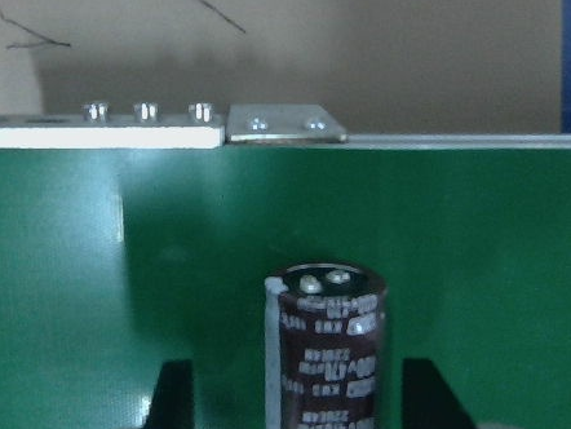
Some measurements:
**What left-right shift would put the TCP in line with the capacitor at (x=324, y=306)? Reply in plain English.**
0.6 cm right, approximately.

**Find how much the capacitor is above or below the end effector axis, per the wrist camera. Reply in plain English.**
Target offset 2.7 cm up.

